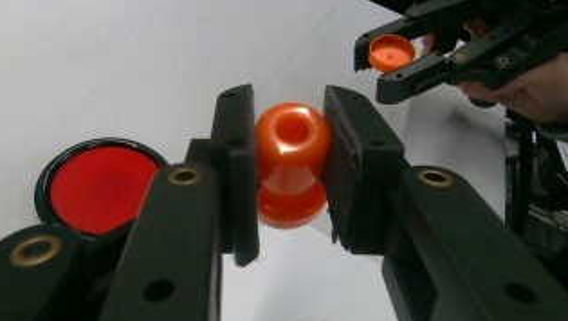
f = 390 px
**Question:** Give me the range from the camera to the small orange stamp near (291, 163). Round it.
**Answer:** 0.09 m

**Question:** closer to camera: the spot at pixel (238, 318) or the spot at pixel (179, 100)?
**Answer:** the spot at pixel (238, 318)

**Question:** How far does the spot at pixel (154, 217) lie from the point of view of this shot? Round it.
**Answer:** 0.06 m

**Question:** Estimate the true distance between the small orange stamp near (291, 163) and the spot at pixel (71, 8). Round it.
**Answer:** 0.30 m

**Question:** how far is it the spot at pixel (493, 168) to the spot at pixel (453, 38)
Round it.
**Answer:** 0.11 m

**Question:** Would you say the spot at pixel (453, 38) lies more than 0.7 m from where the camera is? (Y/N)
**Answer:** N

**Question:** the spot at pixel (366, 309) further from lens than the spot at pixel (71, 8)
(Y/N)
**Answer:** N

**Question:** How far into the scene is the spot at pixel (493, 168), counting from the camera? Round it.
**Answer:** 0.32 m

